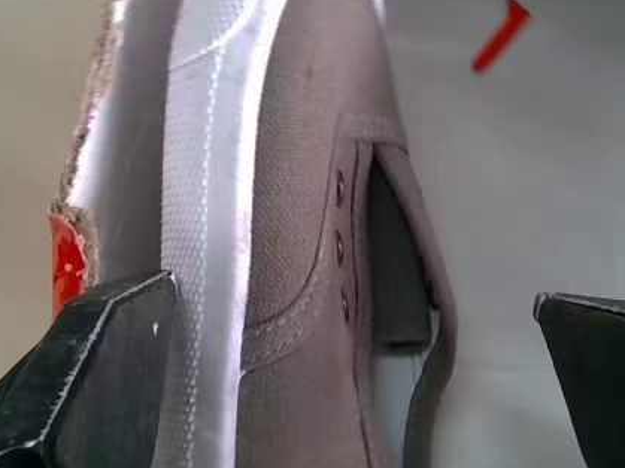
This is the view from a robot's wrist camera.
[request] Determine whether the point at x=215, y=57 is located at a distance greater than 0.2 m from the camera. True or false?
[reply] false
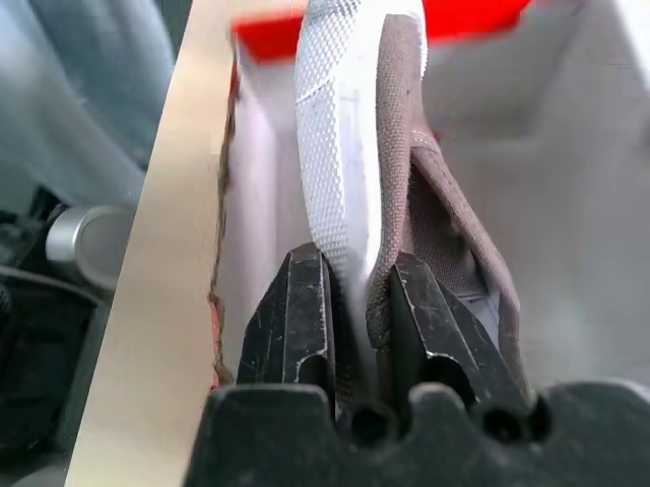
[request] Determine whether the point at x=185, y=137 is located at a distance greater than 0.5 m from the camera. True or false?
[reply] false
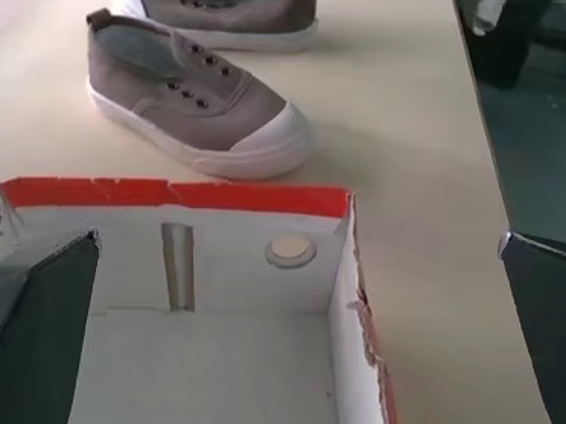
[request] Determine whether the point at x=197, y=131 is located at a distance greater than 0.5 m from the camera. True or false?
[reply] false
